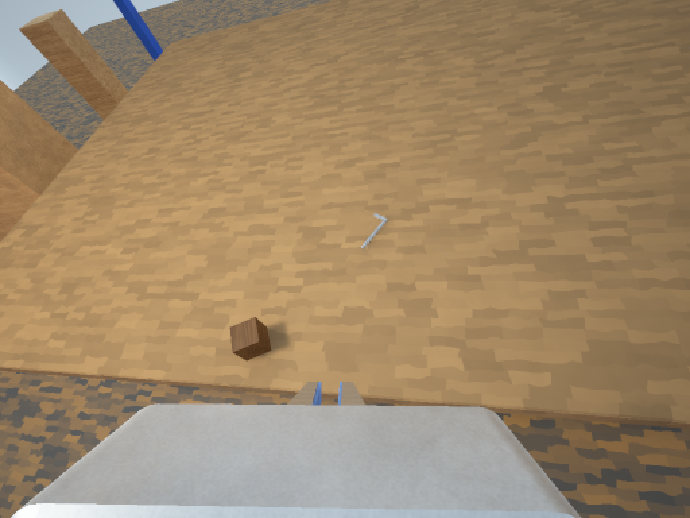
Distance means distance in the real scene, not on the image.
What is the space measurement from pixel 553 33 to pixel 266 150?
23.14 inches

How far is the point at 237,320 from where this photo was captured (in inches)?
16.55

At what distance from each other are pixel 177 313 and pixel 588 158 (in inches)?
23.60

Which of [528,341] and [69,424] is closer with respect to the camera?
[528,341]

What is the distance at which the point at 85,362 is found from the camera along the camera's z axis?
0.443m

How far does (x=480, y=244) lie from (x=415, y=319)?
12.6 centimetres

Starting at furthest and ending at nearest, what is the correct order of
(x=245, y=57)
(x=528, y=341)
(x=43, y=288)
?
(x=245, y=57), (x=43, y=288), (x=528, y=341)

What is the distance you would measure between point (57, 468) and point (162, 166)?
1.100 m

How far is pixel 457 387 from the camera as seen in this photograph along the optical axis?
31.4 centimetres

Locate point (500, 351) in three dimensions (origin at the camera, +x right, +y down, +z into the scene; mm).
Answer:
(157, 93, 323)

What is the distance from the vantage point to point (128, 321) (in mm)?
465

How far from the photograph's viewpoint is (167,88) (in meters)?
0.917

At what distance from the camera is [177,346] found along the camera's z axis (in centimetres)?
42.1

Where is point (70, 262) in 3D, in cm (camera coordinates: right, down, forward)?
(-49.4, 0.6, 57.7)

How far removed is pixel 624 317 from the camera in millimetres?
312

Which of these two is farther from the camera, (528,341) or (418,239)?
(418,239)

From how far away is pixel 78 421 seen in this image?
112.2 centimetres
